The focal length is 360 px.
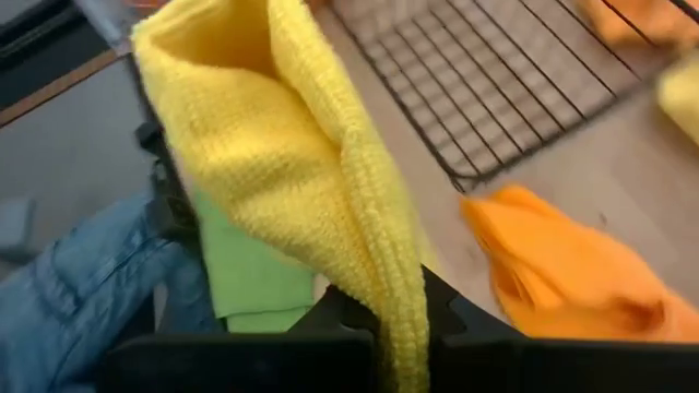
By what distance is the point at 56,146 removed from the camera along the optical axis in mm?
523

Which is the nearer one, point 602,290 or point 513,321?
point 602,290

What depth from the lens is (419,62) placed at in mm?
430

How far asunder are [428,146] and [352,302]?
35.1cm

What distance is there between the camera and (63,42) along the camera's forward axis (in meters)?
0.575

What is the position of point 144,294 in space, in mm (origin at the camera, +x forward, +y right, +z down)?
(395, -232, 109)

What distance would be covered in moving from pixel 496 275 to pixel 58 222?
22.17 inches

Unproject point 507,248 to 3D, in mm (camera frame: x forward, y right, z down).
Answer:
(313, 138, 45)

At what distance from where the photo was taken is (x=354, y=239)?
74mm

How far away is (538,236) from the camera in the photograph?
0.308 metres

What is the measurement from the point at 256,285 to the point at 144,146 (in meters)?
0.268

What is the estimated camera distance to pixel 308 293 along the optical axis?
37.3 centimetres

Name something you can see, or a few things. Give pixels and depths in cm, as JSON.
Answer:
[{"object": "yellow towel", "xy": [381, 272], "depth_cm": 6.9}]

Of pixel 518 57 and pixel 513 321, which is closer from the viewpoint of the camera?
pixel 513 321

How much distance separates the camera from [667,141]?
1.142 feet

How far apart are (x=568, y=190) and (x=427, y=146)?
5.87 inches

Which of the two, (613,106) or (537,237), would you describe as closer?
(537,237)

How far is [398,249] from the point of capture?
0.225 ft
